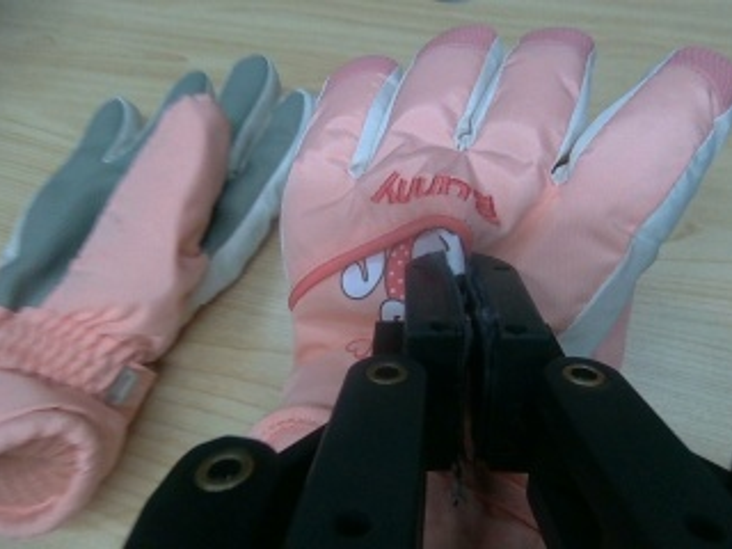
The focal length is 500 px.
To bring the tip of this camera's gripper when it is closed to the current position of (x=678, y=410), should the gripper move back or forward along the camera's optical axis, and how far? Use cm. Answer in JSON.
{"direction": "forward", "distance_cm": 6.0}

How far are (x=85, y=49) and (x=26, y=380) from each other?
0.244 metres

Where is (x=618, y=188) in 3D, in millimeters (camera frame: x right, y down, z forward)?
(56, -19, 105)

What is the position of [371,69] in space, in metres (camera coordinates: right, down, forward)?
(0.002, -0.063, 0.152)

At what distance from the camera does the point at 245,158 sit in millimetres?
225

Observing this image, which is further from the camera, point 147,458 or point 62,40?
point 62,40

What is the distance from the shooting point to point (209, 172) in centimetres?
20.0

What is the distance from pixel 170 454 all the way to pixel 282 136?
138 millimetres

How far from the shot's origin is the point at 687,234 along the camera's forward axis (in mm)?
205

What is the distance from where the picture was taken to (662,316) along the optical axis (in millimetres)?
189

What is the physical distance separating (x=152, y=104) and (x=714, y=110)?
27.5cm

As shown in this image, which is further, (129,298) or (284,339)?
(284,339)

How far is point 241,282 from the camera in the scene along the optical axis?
0.222m

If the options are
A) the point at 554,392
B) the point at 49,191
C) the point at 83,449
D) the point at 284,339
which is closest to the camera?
the point at 554,392

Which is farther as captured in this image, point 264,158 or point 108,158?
point 108,158

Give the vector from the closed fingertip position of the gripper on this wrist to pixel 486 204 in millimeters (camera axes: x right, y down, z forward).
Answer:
(9, -22, 1)

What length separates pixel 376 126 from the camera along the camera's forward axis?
138 mm

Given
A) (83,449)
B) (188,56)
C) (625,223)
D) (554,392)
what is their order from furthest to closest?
1. (188,56)
2. (83,449)
3. (625,223)
4. (554,392)

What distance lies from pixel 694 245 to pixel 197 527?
22.2 centimetres

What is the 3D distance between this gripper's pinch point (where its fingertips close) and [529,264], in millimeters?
23

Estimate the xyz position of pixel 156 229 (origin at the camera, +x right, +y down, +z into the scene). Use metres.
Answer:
(-0.076, -0.016, 0.189)

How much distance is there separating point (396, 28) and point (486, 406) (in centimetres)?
27.5

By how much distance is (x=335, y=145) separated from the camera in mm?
135

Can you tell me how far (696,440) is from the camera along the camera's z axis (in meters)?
0.165

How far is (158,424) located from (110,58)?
23.5 centimetres

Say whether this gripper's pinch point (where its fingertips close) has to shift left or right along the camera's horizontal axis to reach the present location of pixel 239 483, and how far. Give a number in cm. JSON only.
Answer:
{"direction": "left", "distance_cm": 3.2}

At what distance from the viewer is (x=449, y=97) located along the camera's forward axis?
129mm
